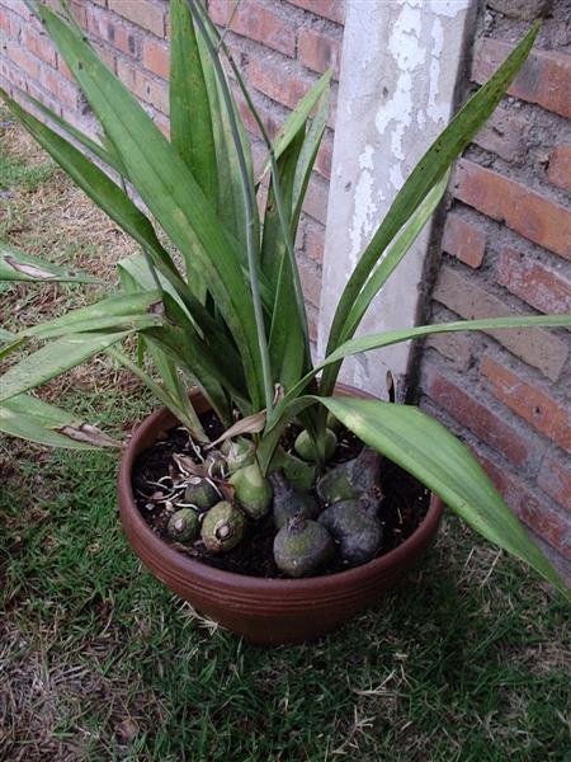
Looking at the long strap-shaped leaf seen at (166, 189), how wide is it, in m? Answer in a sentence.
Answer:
Side to side, the width of the long strap-shaped leaf seen at (166, 189) is about 0.05 m.
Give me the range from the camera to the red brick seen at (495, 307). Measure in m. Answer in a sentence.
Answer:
From where the picture was taken, the red brick seen at (495, 307) is about 1.61 m away.
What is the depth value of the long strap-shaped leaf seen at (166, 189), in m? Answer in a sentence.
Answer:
Looking through the camera, the long strap-shaped leaf seen at (166, 189) is about 1.31 m away.
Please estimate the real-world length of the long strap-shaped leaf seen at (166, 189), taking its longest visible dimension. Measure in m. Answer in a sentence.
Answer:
Along its longest axis, the long strap-shaped leaf seen at (166, 189) measures 0.44 m.
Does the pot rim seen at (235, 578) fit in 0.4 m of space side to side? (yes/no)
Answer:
yes
